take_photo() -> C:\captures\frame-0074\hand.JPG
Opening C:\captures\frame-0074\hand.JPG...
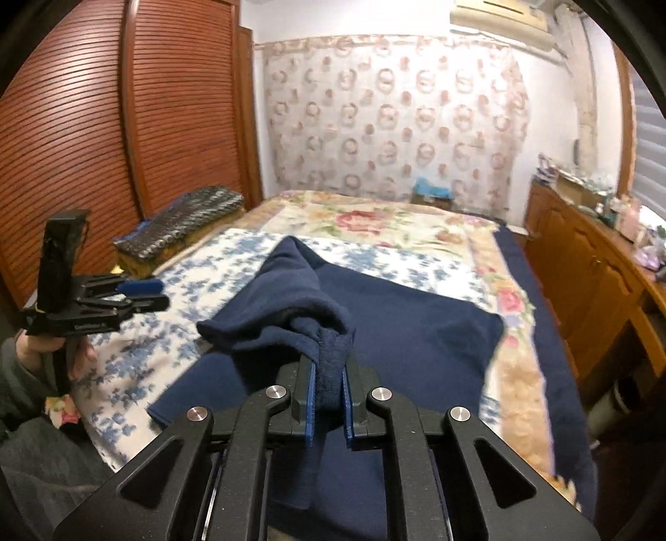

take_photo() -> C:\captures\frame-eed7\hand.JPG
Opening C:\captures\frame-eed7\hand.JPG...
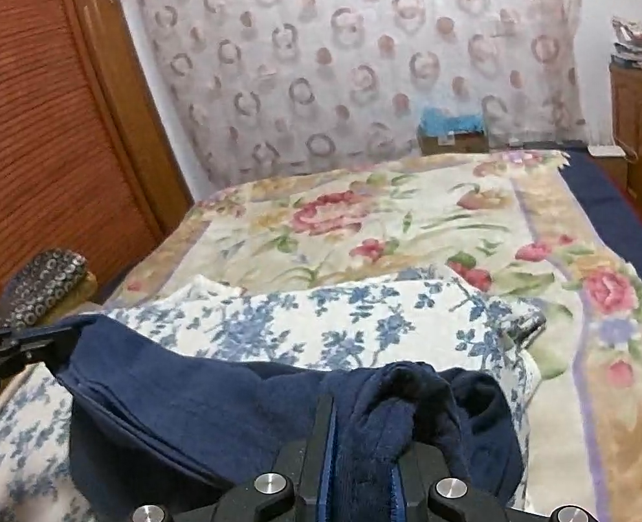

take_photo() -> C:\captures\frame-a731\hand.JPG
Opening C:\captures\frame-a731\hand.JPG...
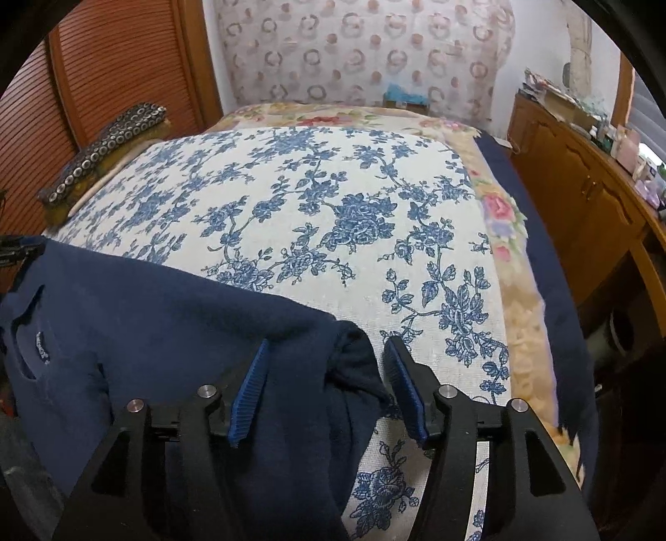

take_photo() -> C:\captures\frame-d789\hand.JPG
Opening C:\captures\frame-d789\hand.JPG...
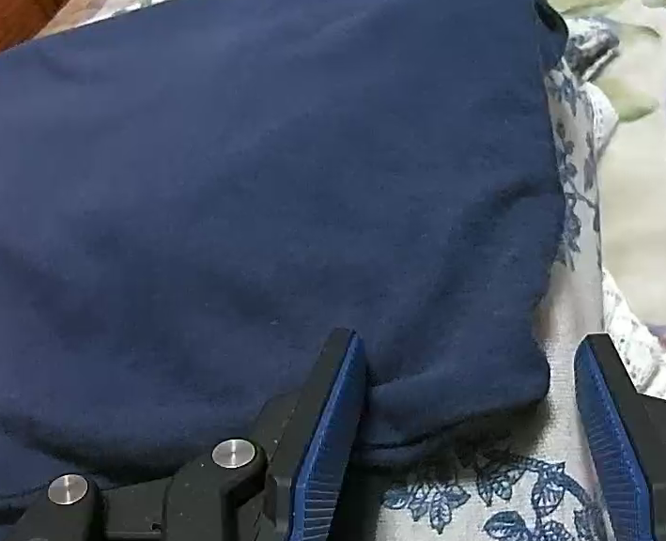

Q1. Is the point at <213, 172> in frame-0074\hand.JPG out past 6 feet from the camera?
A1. no

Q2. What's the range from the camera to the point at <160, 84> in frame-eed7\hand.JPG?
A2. about 6.9 feet

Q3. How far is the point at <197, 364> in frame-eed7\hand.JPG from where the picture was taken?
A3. about 0.6 feet

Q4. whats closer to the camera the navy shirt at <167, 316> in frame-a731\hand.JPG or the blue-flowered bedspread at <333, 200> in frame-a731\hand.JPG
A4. the navy shirt

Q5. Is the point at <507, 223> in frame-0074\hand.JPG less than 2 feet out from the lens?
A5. no

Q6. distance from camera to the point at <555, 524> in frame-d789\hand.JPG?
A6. about 0.3 feet

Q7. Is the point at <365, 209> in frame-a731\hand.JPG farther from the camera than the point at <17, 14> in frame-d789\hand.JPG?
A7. no

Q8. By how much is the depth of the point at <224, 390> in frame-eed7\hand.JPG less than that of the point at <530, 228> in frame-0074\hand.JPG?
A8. 4.7 feet

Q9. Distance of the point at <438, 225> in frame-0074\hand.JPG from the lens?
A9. about 4.0 feet

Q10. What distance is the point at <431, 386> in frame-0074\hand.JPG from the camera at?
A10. about 0.7 feet

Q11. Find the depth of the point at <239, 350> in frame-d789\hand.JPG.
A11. about 0.5 feet

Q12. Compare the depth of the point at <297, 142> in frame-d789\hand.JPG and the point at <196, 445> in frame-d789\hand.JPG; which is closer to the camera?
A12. the point at <196, 445> in frame-d789\hand.JPG

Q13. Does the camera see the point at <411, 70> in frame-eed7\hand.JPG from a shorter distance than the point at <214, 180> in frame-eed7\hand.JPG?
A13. yes

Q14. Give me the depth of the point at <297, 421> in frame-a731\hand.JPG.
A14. about 0.3 feet

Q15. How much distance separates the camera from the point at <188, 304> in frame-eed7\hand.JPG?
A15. about 1.4 feet

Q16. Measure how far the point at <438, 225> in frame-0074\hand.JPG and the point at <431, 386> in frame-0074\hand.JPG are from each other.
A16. about 3.8 feet

